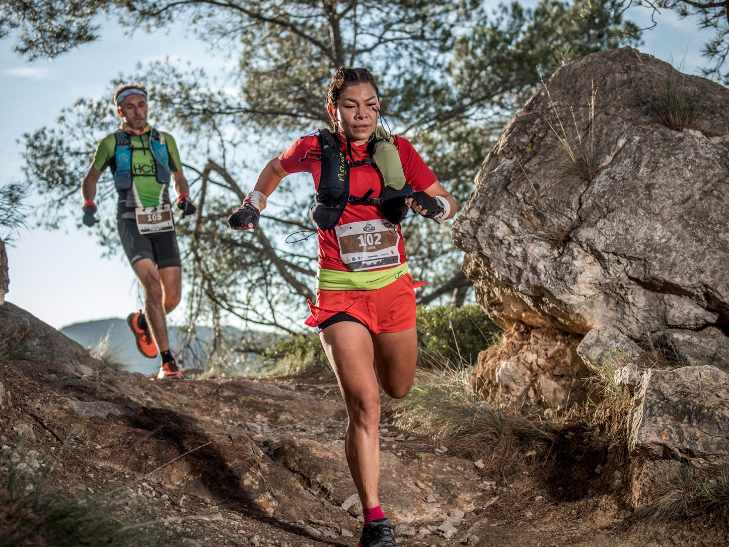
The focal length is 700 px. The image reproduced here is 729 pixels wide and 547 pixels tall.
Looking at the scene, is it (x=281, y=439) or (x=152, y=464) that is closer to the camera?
(x=152, y=464)

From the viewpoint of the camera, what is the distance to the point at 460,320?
8.26 m

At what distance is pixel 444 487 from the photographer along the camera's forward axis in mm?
4834

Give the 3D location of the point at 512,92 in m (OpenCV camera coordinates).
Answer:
(2.39, -2.91, 11.26)

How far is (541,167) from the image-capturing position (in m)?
5.44

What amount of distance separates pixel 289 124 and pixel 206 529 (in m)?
9.06

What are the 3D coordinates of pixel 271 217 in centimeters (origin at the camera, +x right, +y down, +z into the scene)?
(-152, -92, 1128)

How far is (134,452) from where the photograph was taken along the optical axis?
413 centimetres

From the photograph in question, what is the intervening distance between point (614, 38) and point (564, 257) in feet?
23.5

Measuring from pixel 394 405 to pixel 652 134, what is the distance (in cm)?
320

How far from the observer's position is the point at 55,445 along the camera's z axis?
3.91 meters

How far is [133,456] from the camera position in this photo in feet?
13.4

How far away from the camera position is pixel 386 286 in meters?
3.64

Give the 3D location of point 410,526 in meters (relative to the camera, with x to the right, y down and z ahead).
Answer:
(0.28, 1.56, 4.36)

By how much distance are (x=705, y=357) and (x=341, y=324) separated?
104 inches

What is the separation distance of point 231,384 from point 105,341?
8.66ft

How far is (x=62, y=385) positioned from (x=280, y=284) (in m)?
6.74

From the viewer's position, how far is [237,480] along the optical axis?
166 inches

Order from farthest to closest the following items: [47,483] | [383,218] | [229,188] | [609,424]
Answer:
1. [229,188]
2. [609,424]
3. [383,218]
4. [47,483]

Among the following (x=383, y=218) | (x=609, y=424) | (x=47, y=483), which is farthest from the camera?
(x=609, y=424)

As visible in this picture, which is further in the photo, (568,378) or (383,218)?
(568,378)

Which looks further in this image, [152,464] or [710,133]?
[710,133]

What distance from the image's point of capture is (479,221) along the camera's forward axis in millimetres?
5427
